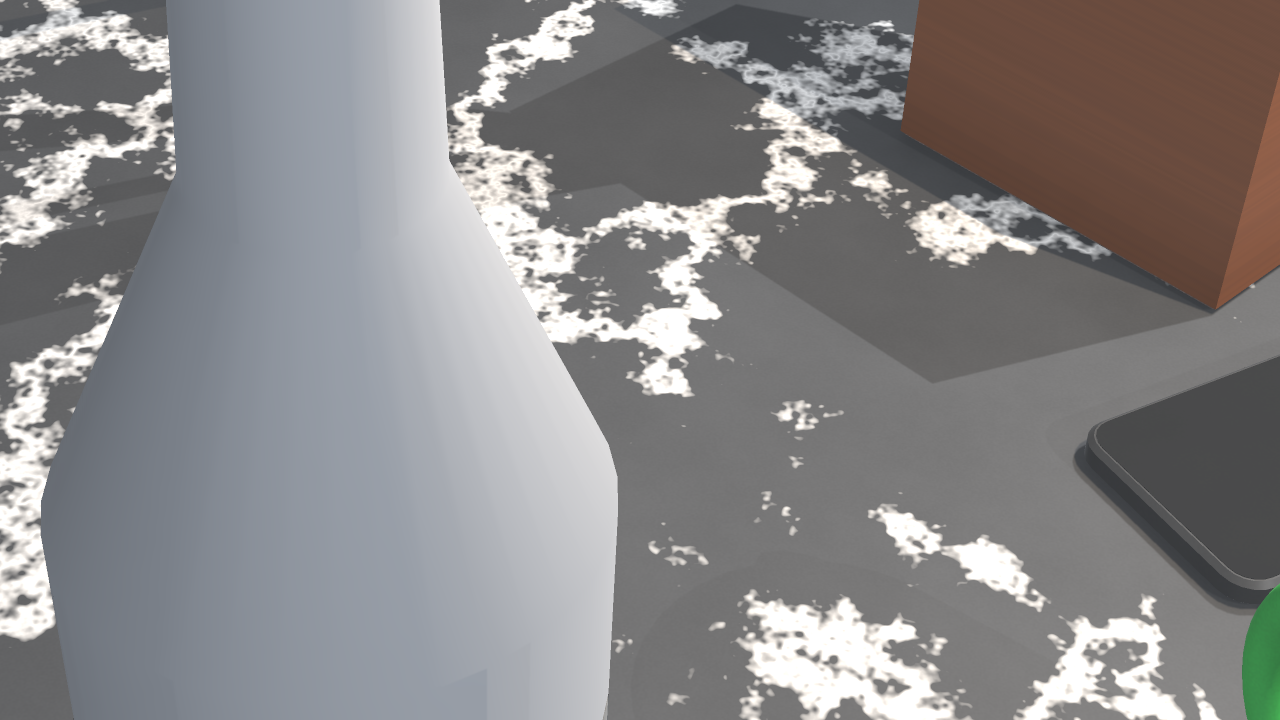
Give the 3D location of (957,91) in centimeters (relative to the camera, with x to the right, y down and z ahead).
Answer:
(9.7, -8.2, 67.1)

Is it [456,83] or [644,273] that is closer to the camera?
[644,273]

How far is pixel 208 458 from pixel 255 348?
15 millimetres

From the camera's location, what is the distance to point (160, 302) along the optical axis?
0.257 m

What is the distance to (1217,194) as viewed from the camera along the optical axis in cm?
61.4

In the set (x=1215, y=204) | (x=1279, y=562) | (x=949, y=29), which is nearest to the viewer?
(x=1279, y=562)

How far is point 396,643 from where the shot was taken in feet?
0.862

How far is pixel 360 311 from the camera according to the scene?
0.250 meters

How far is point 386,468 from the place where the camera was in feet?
0.841

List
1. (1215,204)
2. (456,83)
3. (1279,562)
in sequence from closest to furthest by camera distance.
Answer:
(1279,562), (1215,204), (456,83)

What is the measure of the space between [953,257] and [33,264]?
0.267 metres

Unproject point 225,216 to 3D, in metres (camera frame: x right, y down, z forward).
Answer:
(-0.047, -0.016, 0.247)

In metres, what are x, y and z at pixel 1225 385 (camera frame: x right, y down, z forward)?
(0.159, 0.007, 0.597)

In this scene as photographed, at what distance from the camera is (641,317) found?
62.1cm

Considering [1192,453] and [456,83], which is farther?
[456,83]

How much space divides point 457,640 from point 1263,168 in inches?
15.79

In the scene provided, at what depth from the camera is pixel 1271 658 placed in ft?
1.528

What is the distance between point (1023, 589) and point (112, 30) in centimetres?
36.5

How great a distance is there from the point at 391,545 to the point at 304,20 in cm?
6.5

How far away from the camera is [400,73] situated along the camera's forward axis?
0.239 metres

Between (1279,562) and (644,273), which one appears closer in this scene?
(1279,562)

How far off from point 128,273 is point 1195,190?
0.997 ft

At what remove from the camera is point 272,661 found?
0.857 ft
